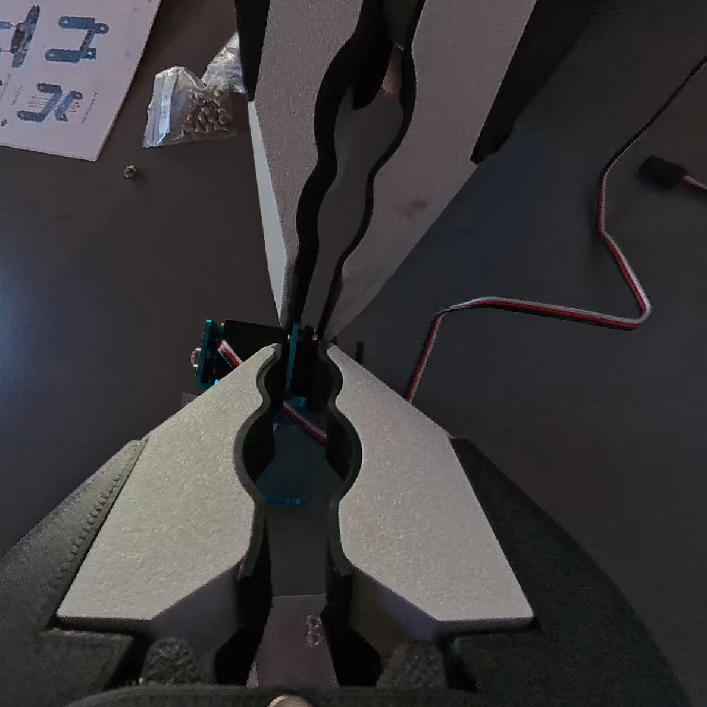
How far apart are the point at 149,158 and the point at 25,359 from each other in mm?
131

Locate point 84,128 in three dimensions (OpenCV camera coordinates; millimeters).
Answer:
(-165, -135, 288)

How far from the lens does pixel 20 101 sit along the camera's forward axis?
310mm

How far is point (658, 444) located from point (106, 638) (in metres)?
0.175

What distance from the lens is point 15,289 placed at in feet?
0.860

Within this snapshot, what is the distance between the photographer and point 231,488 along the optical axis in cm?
8.1

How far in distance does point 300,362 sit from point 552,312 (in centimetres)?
10.2

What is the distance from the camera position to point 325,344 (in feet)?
0.447

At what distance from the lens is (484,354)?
0.192 m

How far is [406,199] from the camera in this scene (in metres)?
0.136

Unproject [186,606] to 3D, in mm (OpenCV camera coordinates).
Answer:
(-23, 35, 61)

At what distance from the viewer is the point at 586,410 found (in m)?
0.178

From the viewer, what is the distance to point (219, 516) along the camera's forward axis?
2.95 inches

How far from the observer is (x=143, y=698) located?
0.047 m

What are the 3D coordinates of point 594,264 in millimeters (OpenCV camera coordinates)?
(89, -32, 195)

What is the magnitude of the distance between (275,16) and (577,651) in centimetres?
15.1
